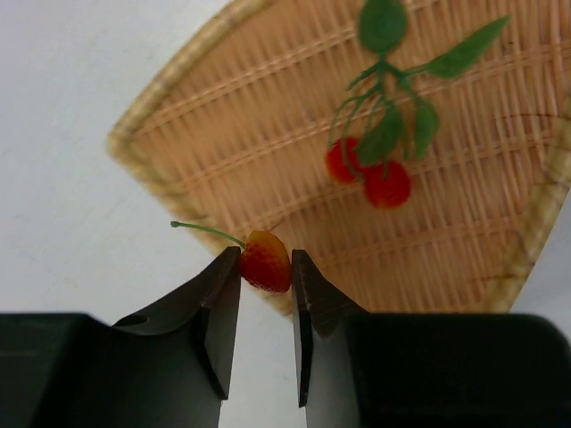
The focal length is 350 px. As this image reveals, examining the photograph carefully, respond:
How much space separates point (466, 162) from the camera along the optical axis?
0.580ft

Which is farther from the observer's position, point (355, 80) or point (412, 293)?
point (412, 293)

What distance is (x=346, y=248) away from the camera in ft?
0.68

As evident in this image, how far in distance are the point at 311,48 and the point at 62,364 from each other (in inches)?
6.70

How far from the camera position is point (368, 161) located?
0.17 meters

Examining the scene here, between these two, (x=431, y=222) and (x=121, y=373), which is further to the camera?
(x=431, y=222)

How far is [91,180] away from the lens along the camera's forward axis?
0.24m

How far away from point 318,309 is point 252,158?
0.428ft

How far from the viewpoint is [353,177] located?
0.584 ft

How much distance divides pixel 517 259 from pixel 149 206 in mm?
218

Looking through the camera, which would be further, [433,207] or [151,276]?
[151,276]

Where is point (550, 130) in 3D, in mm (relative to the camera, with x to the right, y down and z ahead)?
(118, -38, 151)

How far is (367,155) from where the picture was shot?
174 mm

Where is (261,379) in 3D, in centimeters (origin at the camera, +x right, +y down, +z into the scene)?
(-1.4, 13.6, 29.2)

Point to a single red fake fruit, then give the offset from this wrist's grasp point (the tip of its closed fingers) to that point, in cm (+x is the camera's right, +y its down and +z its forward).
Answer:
(265, 267), offset (0.0, 0.2, -1.6)

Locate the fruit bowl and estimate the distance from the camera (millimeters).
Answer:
(223, 134), 192 millimeters

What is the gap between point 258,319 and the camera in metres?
0.27

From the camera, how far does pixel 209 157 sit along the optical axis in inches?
7.72

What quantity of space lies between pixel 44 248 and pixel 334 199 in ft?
0.76
